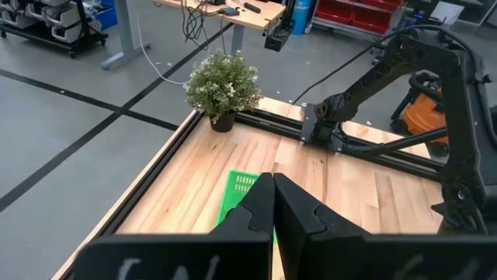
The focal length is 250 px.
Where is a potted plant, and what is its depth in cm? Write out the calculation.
Location: (223, 92)
Edges: (199, 110), (247, 66)
Size in pixels = √((247 - 199)² + (110 - 66)²) = 65 px
Real size ≈ 16.7 cm
Distance = focal length × real size / size in pixels = 250 × 16.7 / 65 = 64.2 cm
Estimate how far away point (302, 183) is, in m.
0.642
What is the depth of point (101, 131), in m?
1.856
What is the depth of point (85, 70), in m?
2.430
